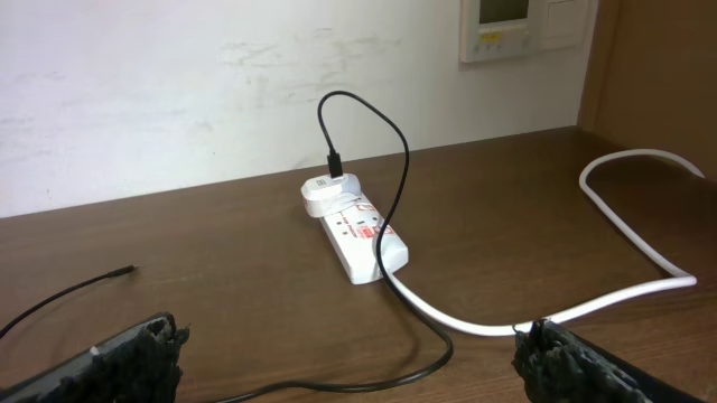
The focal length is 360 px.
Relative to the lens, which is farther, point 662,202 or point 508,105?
point 508,105

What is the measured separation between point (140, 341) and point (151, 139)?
0.579 meters

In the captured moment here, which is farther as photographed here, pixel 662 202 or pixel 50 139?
pixel 50 139

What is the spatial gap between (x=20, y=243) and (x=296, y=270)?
1.392 feet

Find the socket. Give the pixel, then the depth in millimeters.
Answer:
(356,230), 405 millimeters

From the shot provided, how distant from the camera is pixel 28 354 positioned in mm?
330

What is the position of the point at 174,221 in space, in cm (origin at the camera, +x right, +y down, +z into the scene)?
(-26.0, 2.8, 52.0)

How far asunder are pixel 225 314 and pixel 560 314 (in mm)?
301

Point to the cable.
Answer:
(424, 372)

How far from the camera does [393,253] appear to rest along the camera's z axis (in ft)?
1.217

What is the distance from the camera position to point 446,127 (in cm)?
64.8

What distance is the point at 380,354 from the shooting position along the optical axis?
0.967ft

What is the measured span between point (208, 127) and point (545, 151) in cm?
55.0

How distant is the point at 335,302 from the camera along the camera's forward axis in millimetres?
350

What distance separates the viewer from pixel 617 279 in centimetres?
34.1

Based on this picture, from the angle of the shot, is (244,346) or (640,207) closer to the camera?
(244,346)

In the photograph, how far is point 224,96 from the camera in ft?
1.846

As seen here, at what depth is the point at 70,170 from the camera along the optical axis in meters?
0.571

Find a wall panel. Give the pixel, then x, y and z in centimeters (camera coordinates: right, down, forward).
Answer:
[521, 28], at (26.6, -27.7, 57.8)

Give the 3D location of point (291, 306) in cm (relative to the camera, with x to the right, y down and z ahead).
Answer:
(-6.1, 10.1, 35.1)
